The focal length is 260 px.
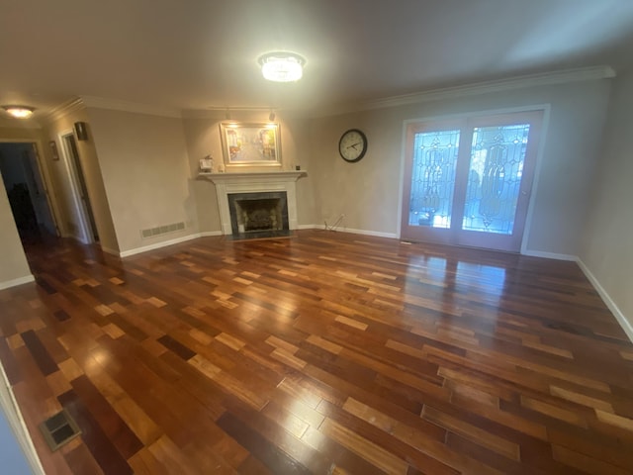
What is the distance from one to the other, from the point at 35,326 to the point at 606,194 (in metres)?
5.97

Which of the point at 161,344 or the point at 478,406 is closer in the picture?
the point at 478,406

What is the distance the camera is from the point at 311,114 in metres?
5.24

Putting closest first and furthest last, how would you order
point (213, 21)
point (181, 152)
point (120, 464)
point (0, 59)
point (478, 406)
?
point (120, 464) → point (478, 406) → point (213, 21) → point (0, 59) → point (181, 152)

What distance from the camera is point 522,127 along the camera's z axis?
11.7ft

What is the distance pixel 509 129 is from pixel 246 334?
430 cm

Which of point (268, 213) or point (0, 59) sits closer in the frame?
point (0, 59)

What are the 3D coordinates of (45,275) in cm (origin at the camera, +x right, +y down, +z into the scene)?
(-376, 53, 360)

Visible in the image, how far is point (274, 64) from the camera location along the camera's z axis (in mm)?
2592

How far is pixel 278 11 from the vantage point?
6.03ft

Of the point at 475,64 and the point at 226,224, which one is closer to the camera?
the point at 475,64

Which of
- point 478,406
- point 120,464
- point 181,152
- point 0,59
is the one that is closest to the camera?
point 120,464

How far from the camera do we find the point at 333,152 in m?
5.22

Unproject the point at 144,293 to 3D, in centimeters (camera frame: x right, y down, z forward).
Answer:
(-196, 64, 297)

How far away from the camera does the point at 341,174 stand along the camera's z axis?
5.23 meters

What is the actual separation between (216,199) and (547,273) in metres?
5.45

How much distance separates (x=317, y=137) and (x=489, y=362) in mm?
4707

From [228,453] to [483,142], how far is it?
459 cm

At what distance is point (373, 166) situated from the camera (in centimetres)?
483

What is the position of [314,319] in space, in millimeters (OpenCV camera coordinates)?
(-23, 748, 2385)

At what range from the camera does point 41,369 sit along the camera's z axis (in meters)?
1.87

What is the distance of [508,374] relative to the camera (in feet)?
5.69

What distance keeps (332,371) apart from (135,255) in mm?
4083
